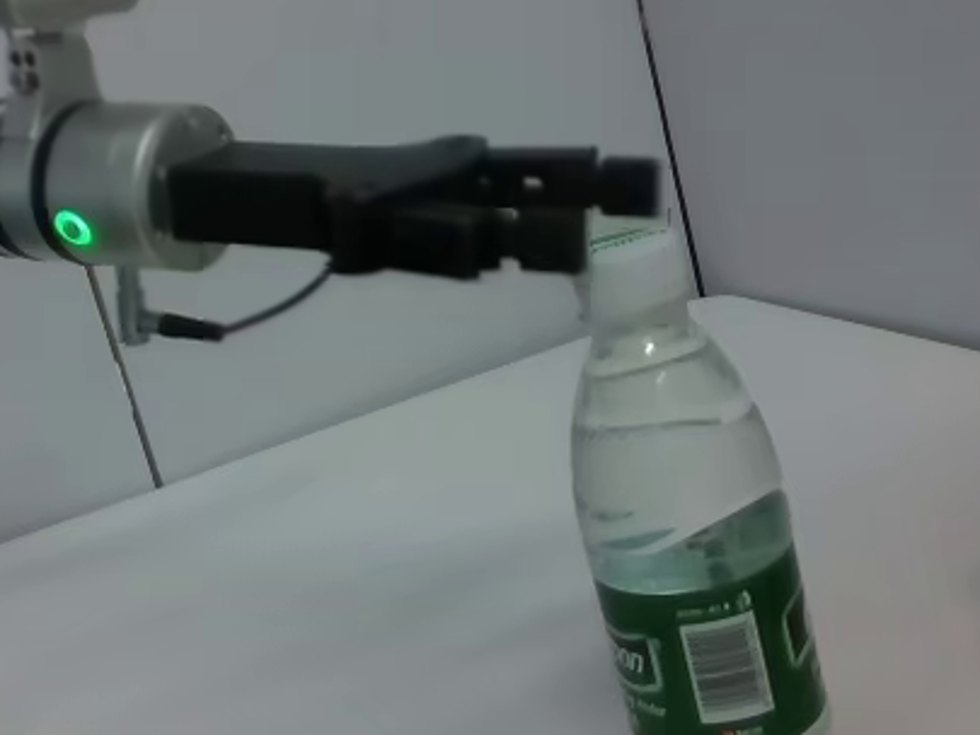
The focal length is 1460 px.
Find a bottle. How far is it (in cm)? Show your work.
Location: (678, 479)
Endpoints: (589, 553), (787, 511)
Span in pixels = sqrt((787 - 589)^2 + (553 - 511)^2) = 202 px
Physical span ≈ 5.8 cm
Depth = focal length * physical span / span in pixels = 1460 * 5.8 / 202 = 41.9 cm
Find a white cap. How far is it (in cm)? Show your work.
Location: (640, 274)
Endpoints: (592, 281), (687, 262)
Span in pixels = sqrt((687 - 592)^2 + (281 - 262)^2) = 97 px
Physical span ≈ 2.8 cm
Depth = focal length * physical span / span in pixels = 1460 * 2.8 / 97 = 42.1 cm
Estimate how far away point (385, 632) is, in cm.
63.0
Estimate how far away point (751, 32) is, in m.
0.879
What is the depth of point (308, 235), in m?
0.449
